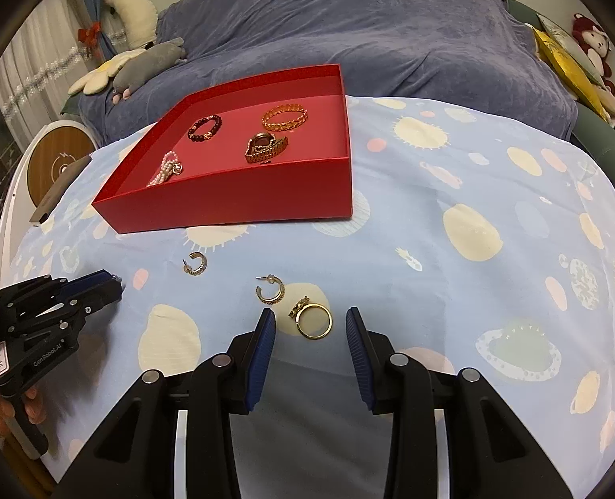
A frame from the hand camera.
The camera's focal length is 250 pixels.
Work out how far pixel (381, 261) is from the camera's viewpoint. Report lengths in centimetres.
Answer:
Depth: 15 centimetres.
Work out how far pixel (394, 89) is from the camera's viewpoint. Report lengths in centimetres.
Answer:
Depth: 59 centimetres.
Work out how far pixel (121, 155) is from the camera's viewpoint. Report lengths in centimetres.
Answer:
Depth: 32 centimetres.
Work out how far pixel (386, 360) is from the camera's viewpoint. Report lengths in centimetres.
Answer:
Depth: 8 centimetres.
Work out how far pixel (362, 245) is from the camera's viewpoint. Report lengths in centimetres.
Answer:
Depth: 16 centimetres.
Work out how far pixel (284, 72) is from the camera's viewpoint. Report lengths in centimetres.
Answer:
Depth: 27 centimetres.
